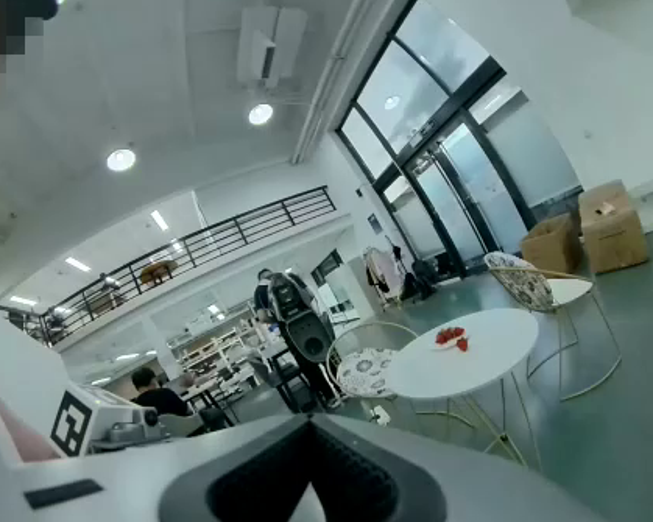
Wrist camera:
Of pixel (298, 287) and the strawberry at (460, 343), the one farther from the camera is pixel (298, 287).
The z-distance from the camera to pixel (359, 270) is 5.9 meters.
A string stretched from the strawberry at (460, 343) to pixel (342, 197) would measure 5.8 meters.
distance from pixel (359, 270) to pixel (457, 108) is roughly 4.0 meters
